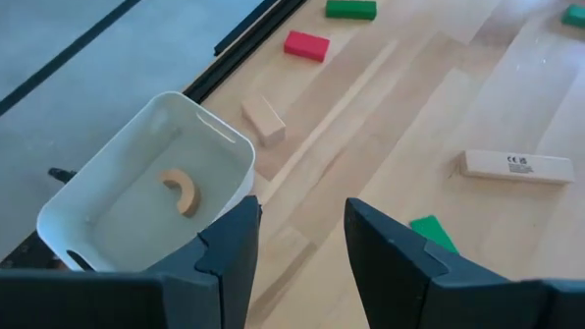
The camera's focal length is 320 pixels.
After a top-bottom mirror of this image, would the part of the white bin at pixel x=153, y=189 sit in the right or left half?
left
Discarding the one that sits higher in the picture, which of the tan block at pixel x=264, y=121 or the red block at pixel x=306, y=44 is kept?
the tan block
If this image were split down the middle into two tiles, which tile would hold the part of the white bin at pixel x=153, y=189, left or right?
left
